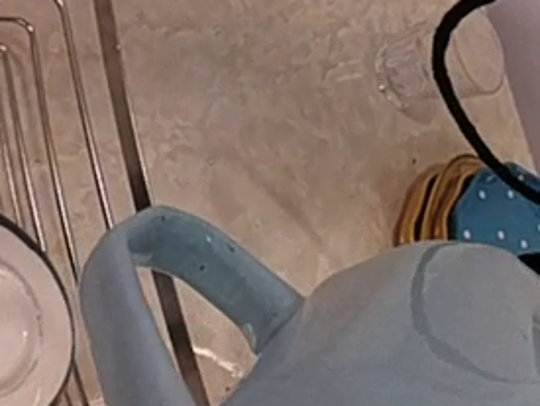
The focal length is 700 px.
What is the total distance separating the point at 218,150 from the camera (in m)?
0.46

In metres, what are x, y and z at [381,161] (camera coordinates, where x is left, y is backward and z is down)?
(-0.094, -0.579, -0.035)

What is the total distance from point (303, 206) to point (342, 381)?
1.382ft

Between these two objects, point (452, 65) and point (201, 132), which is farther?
point (452, 65)

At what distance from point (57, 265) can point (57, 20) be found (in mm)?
142

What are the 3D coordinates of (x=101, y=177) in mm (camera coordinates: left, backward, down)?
(99, -400, -13)

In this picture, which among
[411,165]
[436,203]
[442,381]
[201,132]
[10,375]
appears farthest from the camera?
[411,165]

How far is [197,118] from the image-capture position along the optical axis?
455 millimetres

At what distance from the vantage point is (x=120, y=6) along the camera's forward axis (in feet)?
1.40

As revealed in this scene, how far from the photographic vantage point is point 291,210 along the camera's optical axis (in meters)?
0.50

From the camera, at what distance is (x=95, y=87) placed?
0.41 meters

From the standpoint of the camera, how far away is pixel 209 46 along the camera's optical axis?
471mm

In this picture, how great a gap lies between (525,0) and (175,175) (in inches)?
22.78

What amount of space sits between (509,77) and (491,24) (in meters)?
0.07

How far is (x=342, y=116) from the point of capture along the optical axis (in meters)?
0.56

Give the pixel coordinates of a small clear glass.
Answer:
(425,65)

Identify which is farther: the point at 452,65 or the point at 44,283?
the point at 452,65

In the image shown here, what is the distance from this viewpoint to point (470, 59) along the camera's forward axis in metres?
0.71
